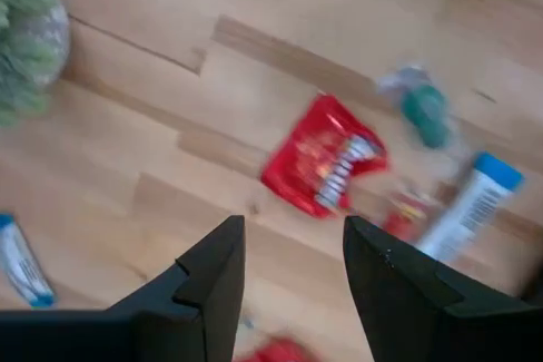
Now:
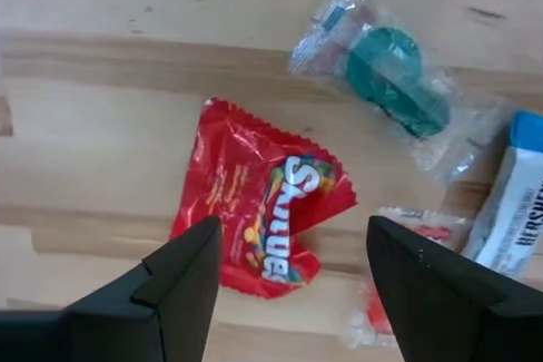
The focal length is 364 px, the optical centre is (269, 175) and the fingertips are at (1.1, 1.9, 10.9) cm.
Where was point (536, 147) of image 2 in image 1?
[490, 174]
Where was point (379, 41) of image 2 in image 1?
[427, 92]
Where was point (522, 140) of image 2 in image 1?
[483, 168]
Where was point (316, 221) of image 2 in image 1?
[364, 174]
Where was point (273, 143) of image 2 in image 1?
[351, 126]
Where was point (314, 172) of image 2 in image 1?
[369, 148]
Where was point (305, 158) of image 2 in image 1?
[367, 140]
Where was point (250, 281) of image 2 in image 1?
[310, 203]
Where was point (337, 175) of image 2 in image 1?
[381, 153]
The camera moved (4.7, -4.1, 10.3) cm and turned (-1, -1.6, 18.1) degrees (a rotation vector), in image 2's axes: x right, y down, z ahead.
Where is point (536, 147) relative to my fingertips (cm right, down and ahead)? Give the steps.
Match in image 1: (490, 174)
Lens distortion: small
With the camera's turn undone = (490, 174) rotated by (1, 1.6, -18.1) degrees = (492, 96)
Disparity in y = 96 - 147 = -51 px
Pixels from centre = 96 - 175 = -79 px
Depth = (focal length · move down - pixels from centre · move ahead) / disparity = (364 · (-4.1) - (-79) · 10.3) / (-51) = (-1492.4 - (-813.7)) / (-51) = -678.7 / (-51) = 13.3 cm
Right of the camera = (x - centre x) · depth / focal length = (536 - 269) · 13.3 / 364 = 9.8 cm
Down from the camera = (y - centre y) · depth / focal length = (147 - 175) · 13.3 / 364 = -1.0 cm
Offset = (right, down, depth) - fingertips = (9.8, -1.0, 13.3) - (1.1, 1.9, 10.9) = (8.7, -2.9, 2.4) cm
Would the fingertips close on that exact spot? no
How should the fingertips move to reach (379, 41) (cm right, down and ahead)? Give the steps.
Match in image 1: (427, 92)
Lens distortion: small
With the camera's turn undone = (427, 92) rotated by (1, 1.6, -18.1) degrees = (405, 37)
Disparity in x = 405 - 379 = 26 px
Pixels from centre = 405 - 269 = 136 px
Depth = (focal length · move right - pixels from centre · move ahead) / disparity = (364 · 4.7 - 136 · 10.3) / 26 = (1710.8 - 1400.8) / 26 = 310 / 26 = 11.9 cm
Right of the camera = (x - centre x) · depth / focal length = (379 - 269) · 11.9 / 364 = 3.6 cm
Down from the camera = (y - centre y) · depth / focal length = (41 - 175) · 11.9 / 364 = -4.4 cm
Offset = (right, down, depth) - fingertips = (3.6, -4.4, 11.9) - (1.1, 1.9, 10.9) = (2.5, -6.3, 1.0) cm
Would the fingertips close on that exact spot? no
